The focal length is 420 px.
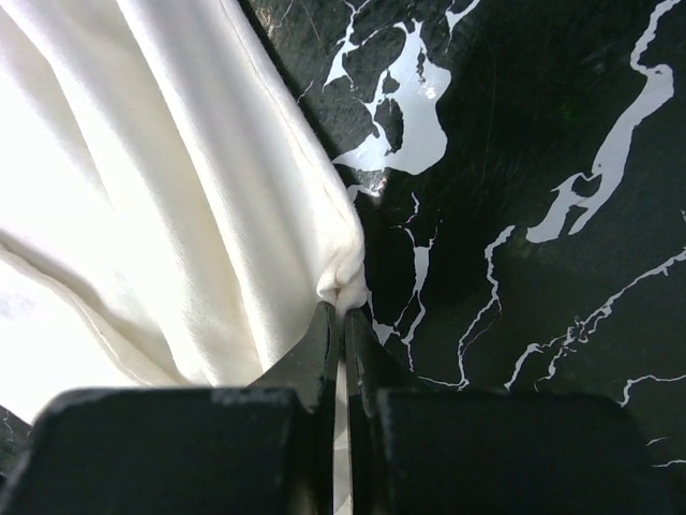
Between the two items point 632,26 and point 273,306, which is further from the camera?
point 273,306

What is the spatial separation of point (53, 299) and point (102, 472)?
0.610 ft

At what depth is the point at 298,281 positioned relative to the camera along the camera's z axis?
0.147 meters

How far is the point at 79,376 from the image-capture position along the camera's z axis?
196 millimetres

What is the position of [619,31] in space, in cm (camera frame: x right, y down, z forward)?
(6.4, -5.4, 9.8)

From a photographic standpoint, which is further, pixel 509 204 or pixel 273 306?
pixel 273 306

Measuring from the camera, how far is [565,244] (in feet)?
0.404

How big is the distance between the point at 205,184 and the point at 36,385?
0.536 ft

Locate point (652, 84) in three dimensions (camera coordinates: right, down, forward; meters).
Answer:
(0.074, -0.043, 0.101)

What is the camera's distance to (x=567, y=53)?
4.03 inches

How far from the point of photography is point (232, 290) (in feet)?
0.511

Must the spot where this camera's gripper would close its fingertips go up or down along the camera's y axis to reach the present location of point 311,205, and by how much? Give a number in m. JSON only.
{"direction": "up", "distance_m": 0.038}

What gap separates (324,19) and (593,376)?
14.0cm

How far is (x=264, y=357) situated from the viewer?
156 millimetres

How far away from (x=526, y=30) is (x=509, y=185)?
1.54 inches

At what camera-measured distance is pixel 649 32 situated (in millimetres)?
97

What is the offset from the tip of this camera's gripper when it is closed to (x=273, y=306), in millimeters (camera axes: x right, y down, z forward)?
(-24, -4, -2)

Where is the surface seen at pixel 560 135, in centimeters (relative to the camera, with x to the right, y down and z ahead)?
(5.7, -3.4, 11.1)

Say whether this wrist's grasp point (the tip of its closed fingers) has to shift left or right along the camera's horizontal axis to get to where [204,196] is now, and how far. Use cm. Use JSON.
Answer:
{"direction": "left", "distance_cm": 4.7}

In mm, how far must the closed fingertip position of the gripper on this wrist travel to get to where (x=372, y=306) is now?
12

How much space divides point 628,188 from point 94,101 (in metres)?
0.161

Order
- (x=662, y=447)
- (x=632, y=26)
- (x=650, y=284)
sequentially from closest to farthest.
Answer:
(x=632, y=26)
(x=650, y=284)
(x=662, y=447)

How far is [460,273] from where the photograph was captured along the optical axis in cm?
13.6

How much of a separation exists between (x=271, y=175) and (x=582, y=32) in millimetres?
92

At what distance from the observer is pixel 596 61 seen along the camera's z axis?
0.102 meters

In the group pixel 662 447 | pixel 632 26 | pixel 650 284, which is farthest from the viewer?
pixel 662 447
